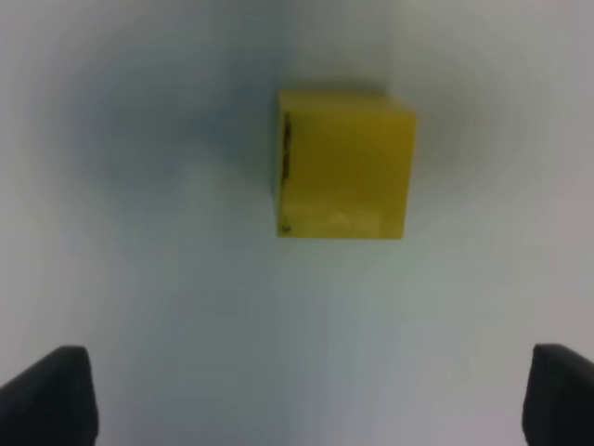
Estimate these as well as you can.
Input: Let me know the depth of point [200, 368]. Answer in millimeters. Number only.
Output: 221
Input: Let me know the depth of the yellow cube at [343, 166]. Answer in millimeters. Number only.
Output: 164
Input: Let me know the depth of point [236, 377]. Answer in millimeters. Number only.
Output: 224
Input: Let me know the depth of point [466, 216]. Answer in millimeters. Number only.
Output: 209
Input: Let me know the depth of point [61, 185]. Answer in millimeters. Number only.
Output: 194
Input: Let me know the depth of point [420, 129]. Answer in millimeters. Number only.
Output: 197
